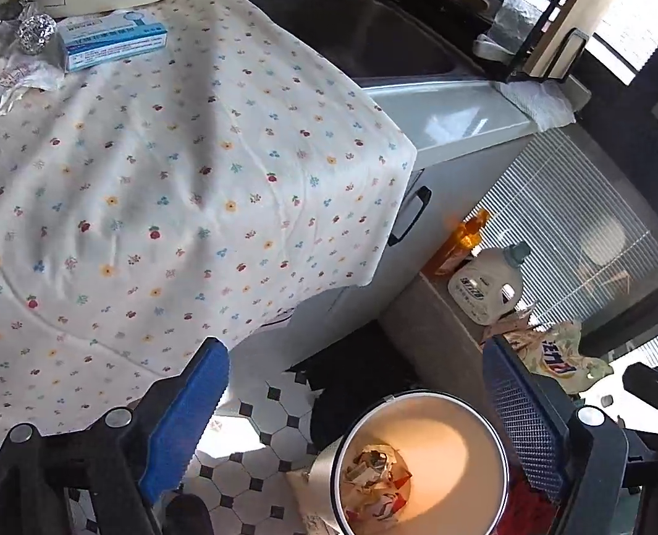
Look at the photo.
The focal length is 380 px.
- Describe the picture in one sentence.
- A gripper is held over a white bin with wrappers inside, next to a table with a floral cloth in a sunlit kitchen.
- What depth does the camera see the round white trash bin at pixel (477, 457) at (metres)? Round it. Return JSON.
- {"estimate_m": 0.47}
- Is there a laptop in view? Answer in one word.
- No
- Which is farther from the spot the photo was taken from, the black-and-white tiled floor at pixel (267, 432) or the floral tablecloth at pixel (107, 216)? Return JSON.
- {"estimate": "black-and-white tiled floor"}
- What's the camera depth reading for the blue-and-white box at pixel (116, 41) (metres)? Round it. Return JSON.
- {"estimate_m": 0.26}
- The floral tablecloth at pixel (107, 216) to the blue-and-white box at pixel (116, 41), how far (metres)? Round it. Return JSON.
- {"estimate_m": 0.19}
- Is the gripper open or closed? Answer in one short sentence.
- The gripper is open.
